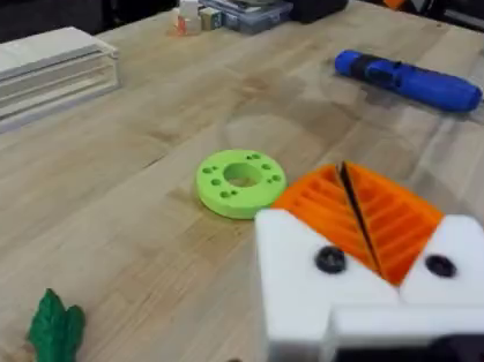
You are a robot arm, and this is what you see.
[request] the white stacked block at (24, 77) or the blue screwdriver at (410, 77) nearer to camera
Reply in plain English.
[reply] The white stacked block is nearer the lens.
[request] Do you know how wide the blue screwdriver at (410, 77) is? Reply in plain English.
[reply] I'd say 4.6 cm.
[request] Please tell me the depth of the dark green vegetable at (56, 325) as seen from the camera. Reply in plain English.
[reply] Looks like 27.1 cm.
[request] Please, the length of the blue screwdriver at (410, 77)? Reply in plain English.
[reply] around 20.2 cm
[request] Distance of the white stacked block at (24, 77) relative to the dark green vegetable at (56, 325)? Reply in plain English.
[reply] 32.3 cm
